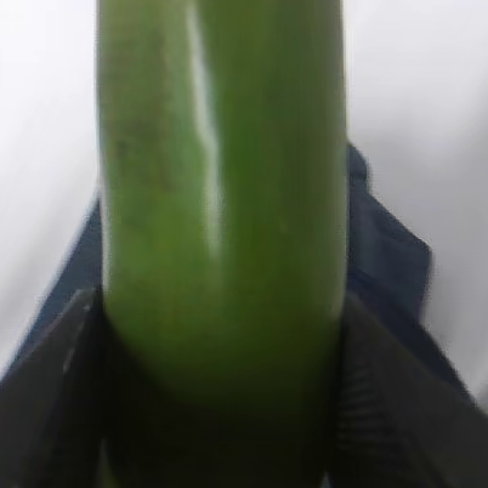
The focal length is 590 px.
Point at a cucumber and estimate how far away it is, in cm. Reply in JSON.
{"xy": [222, 84], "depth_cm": 8.2}
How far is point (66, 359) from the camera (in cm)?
8.8
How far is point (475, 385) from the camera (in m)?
0.322
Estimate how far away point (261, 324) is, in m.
0.086
